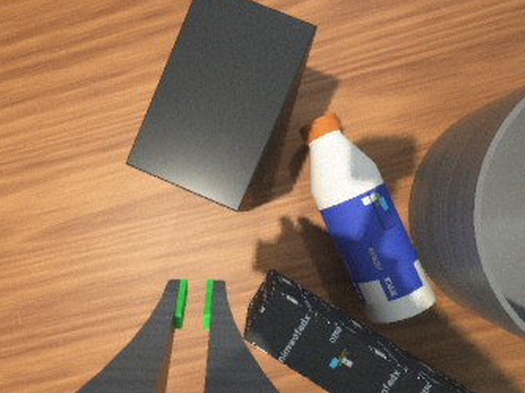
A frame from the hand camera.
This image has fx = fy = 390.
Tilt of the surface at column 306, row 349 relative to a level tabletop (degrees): 0°
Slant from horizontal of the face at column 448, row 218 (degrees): 89°
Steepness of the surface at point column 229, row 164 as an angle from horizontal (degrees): 0°
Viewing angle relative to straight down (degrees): 2°
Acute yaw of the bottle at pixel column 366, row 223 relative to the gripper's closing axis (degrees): 65°
